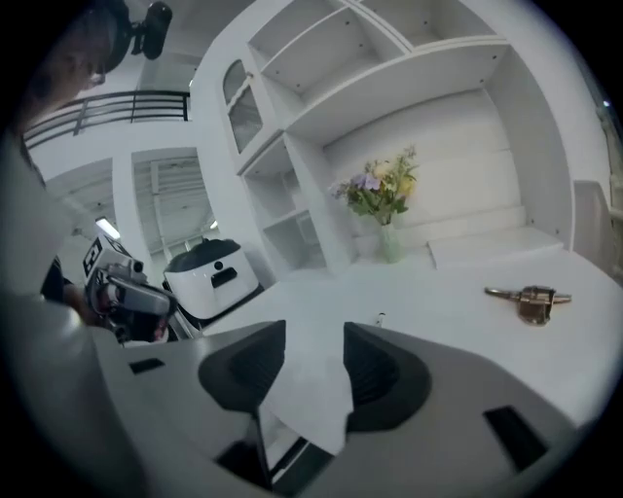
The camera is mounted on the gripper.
Prompt: how far point (x=295, y=252) from point (x=210, y=198)
(a) 0.36 m (b) 1.36 m (c) 2.64 m (d) 0.70 m
Response: (b) 1.36 m

Prompt: What's the distance between point (x=434, y=307) and point (x=403, y=234)?
(a) 0.21 m (b) 0.07 m (c) 0.36 m (d) 0.12 m
Response: (c) 0.36 m

Prompt: What's the distance to point (x=334, y=166) from the camera position?
(a) 0.14 m (b) 1.17 m (c) 0.28 m (d) 0.57 m
Response: (d) 0.57 m

Prompt: Check whether the distance from the camera to point (x=295, y=252) exceeds 0.32 m.
(a) No (b) Yes
Response: (b) Yes

Prompt: distance from point (x=256, y=165) to point (x=445, y=235)?
(a) 0.75 m (b) 0.40 m (c) 1.41 m
Response: (a) 0.75 m

Prompt: How far back from the lens is point (x=434, y=307)?
(a) 0.08 m (b) 0.21 m (c) 0.35 m (d) 0.13 m
Response: (b) 0.21 m

Prompt: How far from the camera would you say point (x=256, y=165) is?
(a) 0.50 m (b) 0.77 m
Response: (a) 0.50 m

